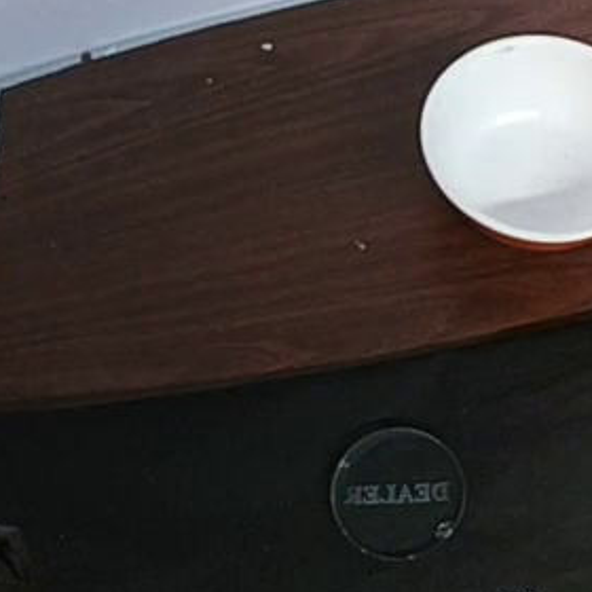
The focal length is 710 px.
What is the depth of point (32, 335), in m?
0.381
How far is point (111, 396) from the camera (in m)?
0.355
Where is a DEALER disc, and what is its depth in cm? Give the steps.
Pixel: (394, 491)
Edges: (330, 493), (464, 493)
Size in the image = 464 − 330 = 134 px
True size ≈ 6.0 cm
Distance = focal length × true size ÷ size in the image = 710 × 6.0 ÷ 134 = 31.8 cm
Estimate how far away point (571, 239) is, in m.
0.291
